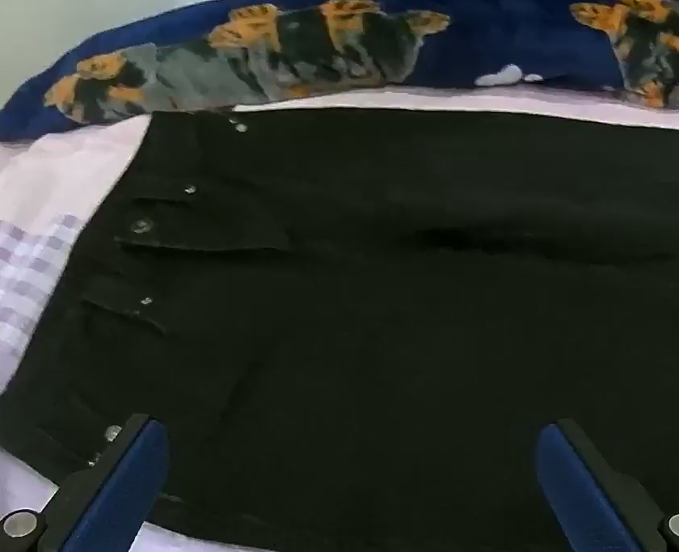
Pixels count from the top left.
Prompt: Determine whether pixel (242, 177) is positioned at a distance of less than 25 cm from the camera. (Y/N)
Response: N

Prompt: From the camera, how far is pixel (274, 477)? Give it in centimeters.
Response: Its depth is about 22 cm.

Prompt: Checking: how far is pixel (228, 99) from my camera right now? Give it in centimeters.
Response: About 47 cm from the camera.

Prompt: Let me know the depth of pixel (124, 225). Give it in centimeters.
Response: About 34 cm from the camera.

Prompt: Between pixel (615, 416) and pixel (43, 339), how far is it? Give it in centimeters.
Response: Roughly 34 cm in a straight line.

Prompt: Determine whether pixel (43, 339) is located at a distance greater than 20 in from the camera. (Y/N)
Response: N

